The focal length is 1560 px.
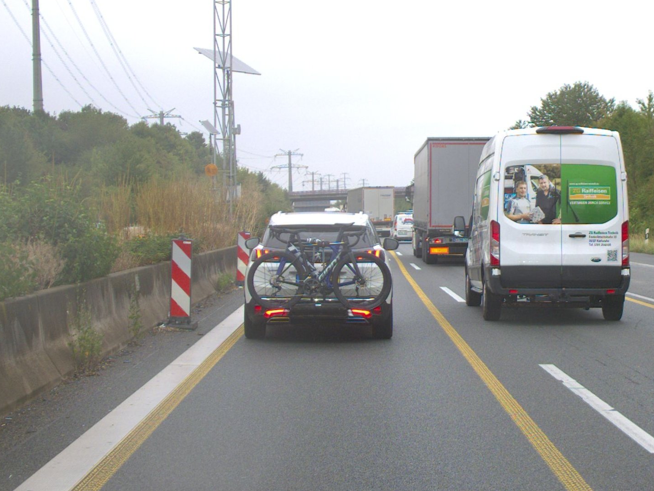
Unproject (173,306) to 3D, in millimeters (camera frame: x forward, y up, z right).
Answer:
(21816, -844, -2137)

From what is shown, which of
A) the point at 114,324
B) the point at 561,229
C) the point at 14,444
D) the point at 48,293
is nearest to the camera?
the point at 14,444

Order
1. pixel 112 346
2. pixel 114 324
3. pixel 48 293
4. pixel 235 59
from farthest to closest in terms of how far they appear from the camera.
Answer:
pixel 235 59 → pixel 114 324 → pixel 112 346 → pixel 48 293

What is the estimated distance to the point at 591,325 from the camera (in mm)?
21504

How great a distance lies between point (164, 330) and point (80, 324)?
4893 millimetres

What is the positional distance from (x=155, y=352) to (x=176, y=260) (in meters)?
3.75

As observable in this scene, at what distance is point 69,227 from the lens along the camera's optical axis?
16419mm

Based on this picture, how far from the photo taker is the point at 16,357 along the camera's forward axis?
1248cm

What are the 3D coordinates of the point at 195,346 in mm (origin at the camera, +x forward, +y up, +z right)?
(18156, -1163, -1520)

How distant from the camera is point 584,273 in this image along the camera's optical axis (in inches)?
832

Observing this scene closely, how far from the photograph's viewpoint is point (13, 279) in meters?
12.4

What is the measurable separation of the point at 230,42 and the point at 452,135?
296 inches

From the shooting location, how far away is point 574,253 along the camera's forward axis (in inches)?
833

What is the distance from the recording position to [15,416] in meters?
11.7

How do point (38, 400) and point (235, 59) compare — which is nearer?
point (38, 400)

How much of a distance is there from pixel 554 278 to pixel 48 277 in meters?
9.66

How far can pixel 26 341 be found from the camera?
12.9 metres

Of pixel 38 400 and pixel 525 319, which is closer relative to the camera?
pixel 38 400

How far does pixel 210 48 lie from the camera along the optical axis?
51.4m

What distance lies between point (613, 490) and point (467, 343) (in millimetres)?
9971

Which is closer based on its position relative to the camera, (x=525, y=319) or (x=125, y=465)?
(x=125, y=465)

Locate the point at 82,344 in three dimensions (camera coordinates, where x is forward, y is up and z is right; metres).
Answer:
(14.79, -0.93, -2.31)

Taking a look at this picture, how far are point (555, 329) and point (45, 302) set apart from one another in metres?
9.20
